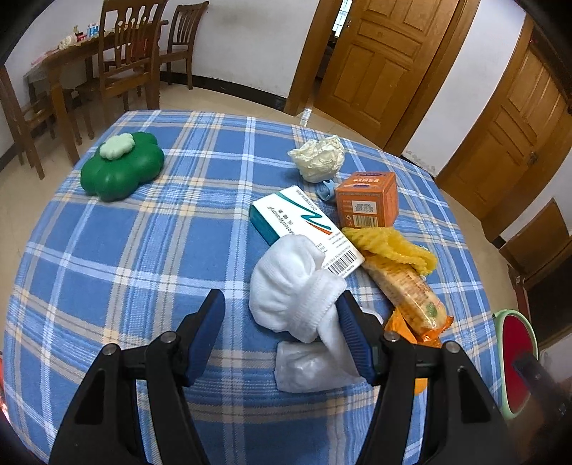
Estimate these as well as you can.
Operator: Can you tell how far the surface at <211, 125> is from the camera? Round it.
Robot: About 10 inches
Operator: How far away from the viewer does the green clover-shaped box seen at <122, 168> sit? Round it.
Robot: About 6 inches
Operator: From the camera, how far is the white sock seen at <290, 286>? Round it.
Robot: About 5 inches
Operator: Compare the depth of the crumpled tissue seen at <318, 157> and the orange box seen at <368, 200>; which is closer to the camera?
Robot: The orange box
Operator: Are the camera and the blue plaid table seen at <143, 250> separated by more than 2.8 inches? Reply YES or NO.
Robot: YES
Operator: Give me the range from the camera to the snack packet seen at <408, 290>. Round it.
Robot: About 6 inches
Operator: What's the camera's distance to the white-teal medicine box seen at <304, 222>? Round it.
Robot: About 7 inches
Operator: How much distance separates the camera from the surface at <211, 113>? Round it.
Robot: About 11 inches
